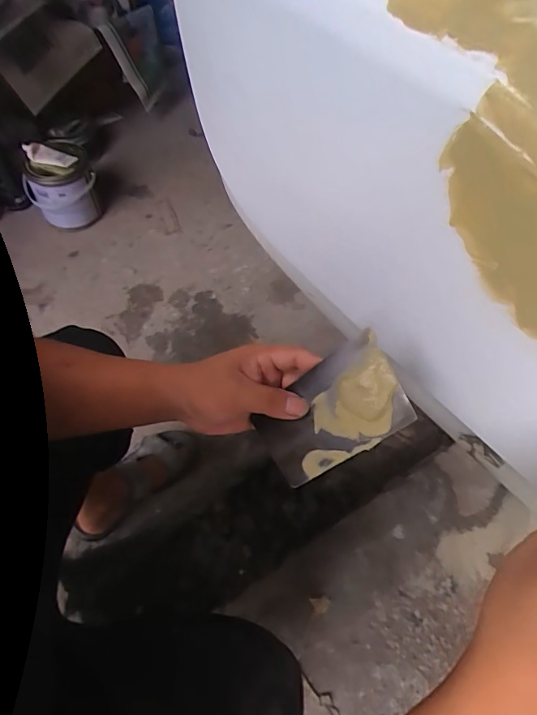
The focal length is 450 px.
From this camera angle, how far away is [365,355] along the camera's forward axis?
0.332 metres

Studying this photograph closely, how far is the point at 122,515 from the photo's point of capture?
79.8 centimetres

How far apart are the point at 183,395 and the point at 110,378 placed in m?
0.075

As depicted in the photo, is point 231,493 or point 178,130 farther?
point 178,130

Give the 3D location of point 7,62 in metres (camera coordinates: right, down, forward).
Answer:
(-0.592, -0.669, 1.029)

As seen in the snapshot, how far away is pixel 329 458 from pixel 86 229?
3.422 feet

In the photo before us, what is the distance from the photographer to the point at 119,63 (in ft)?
3.916

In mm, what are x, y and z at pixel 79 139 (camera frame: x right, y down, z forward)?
(-486, -563, 1169)

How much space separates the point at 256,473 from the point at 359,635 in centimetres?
39.7

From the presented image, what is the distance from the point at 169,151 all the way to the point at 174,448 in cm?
88.8

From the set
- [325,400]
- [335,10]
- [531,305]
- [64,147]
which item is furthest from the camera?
[64,147]

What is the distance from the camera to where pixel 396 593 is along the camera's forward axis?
0.764 metres

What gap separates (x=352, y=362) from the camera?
34.0 centimetres

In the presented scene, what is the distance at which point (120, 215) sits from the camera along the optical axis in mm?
1219

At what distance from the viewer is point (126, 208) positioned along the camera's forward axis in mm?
1238

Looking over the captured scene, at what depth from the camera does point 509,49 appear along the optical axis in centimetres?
22.3

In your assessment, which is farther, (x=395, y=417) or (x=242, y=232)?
(x=242, y=232)

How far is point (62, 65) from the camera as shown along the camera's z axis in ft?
3.444

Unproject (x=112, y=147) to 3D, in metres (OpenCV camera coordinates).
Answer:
(-0.439, -0.592, 1.277)

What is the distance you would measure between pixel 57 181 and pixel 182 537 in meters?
0.855

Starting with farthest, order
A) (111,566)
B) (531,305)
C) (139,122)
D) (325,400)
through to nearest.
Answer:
(139,122)
(111,566)
(325,400)
(531,305)

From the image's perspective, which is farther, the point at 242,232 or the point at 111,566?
the point at 242,232

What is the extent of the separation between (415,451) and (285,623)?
50.4cm
